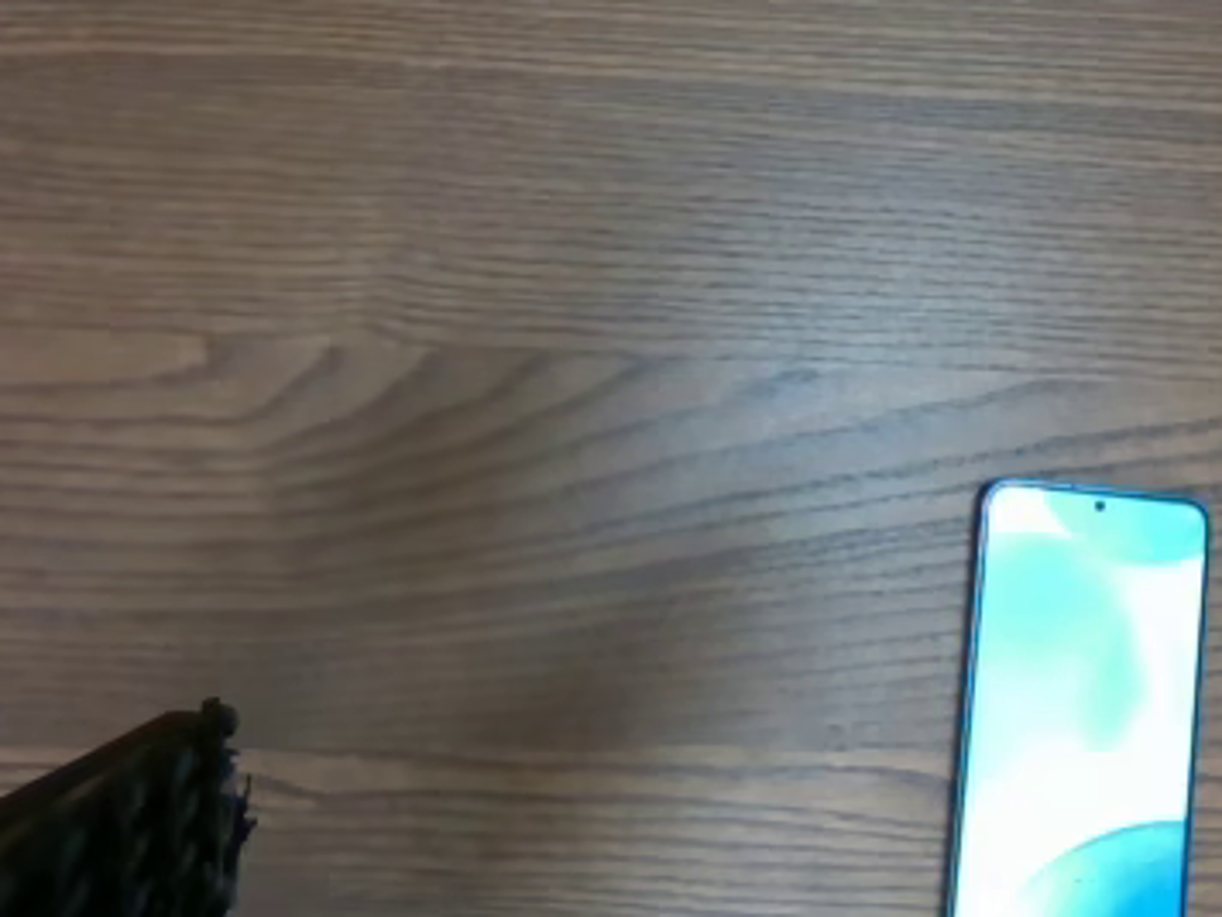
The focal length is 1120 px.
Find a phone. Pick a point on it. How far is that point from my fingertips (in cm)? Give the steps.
Where the fingertips would meet: pixel (760, 779), depth ≈ 9.5 cm
Phone: pixel (1093, 554), depth ≈ 35.1 cm
Ahead = object depth - fingertip depth = 35.1 - 9.5 = 25.6 cm
Right of the fingertips ≈ 10.2 cm
Down from the fingertips ≈ 2.0 cm
Total distance = sqrt(ahead^2 + right^2 + down^2) = sqrt(25.6^2 + 10.2^2 + 2.0^2) = 27.6 cm
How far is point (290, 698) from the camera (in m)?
0.331
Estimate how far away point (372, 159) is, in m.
0.347
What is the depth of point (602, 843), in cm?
33.7
